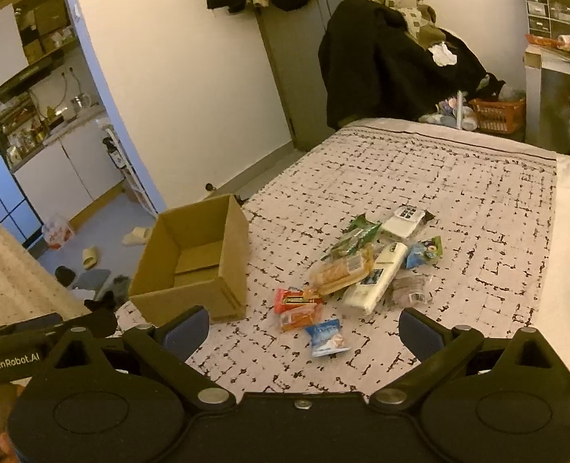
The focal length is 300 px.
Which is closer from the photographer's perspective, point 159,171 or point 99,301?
point 99,301

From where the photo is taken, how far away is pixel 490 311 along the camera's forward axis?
0.932 feet

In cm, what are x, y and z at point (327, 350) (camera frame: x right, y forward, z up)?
(4.5, 31.2, -13.1)

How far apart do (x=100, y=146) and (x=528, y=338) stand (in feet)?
8.771

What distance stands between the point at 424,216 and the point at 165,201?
4.312 ft

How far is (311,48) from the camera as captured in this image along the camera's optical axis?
1338mm

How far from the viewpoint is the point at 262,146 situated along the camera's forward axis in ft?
5.760

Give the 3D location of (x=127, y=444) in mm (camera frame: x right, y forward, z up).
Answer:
(-28, 38, -37)

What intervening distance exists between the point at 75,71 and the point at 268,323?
3006 millimetres

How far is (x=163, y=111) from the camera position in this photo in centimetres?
129.5

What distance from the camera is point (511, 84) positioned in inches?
29.36

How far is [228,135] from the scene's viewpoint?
5.182 feet

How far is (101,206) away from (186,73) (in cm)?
150.1

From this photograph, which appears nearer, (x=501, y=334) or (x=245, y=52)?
(x=501, y=334)

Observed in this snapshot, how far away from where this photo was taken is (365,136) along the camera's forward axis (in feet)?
2.339

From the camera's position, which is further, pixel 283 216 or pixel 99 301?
pixel 99 301

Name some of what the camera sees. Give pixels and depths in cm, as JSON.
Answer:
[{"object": "blue packet", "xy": [327, 338], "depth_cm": 32.8}, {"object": "orange basket", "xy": [498, 115], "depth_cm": 56.9}]

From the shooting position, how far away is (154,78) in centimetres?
120.0
